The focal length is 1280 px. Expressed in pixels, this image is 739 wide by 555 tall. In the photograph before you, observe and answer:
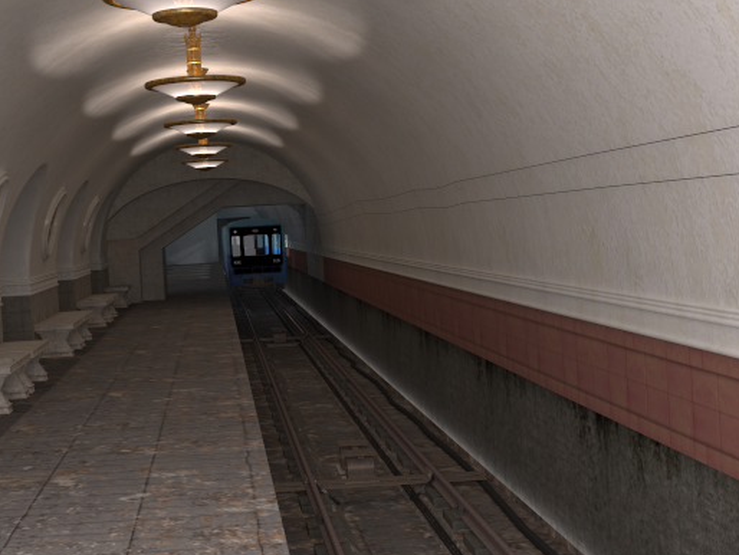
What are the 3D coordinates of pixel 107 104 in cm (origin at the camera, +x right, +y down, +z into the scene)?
(-367, -243, 1757)

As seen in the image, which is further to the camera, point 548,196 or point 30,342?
point 30,342

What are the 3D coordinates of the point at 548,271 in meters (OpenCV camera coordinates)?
(1.47, -0.06, 10.78)

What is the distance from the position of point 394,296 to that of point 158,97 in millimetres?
4832

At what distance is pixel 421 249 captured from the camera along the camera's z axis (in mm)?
17091

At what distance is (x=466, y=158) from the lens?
12.6 m

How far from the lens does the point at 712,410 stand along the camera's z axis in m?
7.50

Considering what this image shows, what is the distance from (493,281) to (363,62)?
2.63 meters

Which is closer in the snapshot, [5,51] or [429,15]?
[429,15]

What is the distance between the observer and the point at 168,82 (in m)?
12.0

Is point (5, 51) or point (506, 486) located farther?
point (506, 486)

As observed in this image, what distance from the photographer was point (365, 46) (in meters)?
12.4

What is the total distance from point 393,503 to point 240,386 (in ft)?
7.71

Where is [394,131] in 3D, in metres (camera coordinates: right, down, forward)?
(0.29, -1.75, 15.29)

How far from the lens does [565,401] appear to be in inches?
432

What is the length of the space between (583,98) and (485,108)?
8.13ft

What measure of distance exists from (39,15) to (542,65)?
14.1ft

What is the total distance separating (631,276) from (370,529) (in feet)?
15.5

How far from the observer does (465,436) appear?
15539 millimetres

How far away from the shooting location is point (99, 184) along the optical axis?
25736mm

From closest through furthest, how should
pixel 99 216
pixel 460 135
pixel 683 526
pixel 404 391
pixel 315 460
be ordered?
pixel 683 526 → pixel 460 135 → pixel 315 460 → pixel 404 391 → pixel 99 216

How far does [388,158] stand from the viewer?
55.9 feet

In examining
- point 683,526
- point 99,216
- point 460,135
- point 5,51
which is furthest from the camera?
point 99,216
